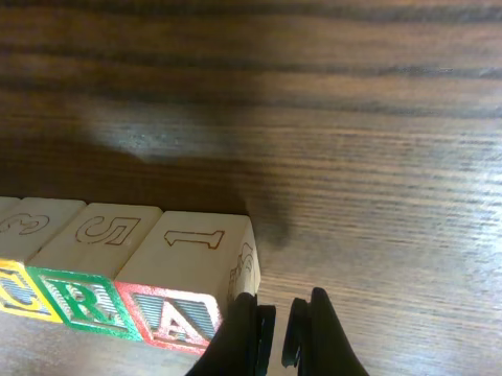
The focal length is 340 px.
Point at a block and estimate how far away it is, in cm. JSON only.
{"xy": [190, 269], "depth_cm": 9.0}
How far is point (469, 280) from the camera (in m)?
0.101
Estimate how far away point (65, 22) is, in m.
0.085
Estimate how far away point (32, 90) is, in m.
0.100
